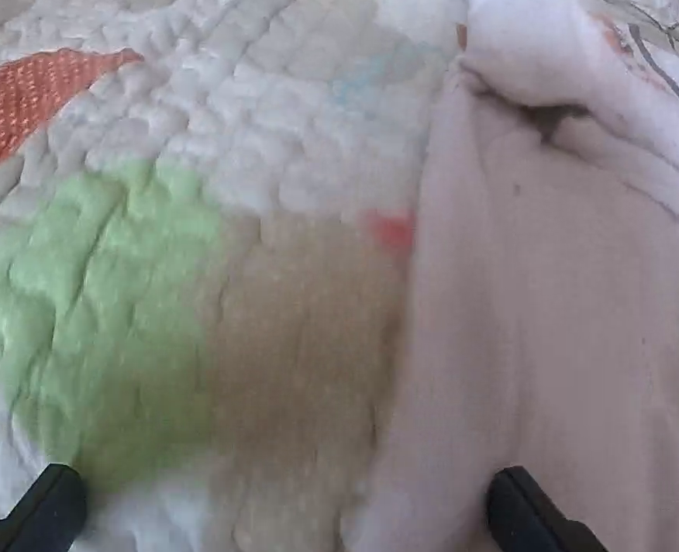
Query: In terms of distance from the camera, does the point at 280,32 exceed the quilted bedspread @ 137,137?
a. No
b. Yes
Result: b
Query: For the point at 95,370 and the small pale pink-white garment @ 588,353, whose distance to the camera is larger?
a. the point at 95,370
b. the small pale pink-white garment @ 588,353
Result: b
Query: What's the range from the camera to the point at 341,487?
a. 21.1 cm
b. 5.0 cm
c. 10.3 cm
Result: c
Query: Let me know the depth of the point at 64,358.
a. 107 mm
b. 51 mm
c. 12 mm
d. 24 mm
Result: a
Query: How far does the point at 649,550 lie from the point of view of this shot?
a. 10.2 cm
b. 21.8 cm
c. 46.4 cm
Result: a
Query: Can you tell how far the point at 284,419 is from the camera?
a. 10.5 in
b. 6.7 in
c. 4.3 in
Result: c
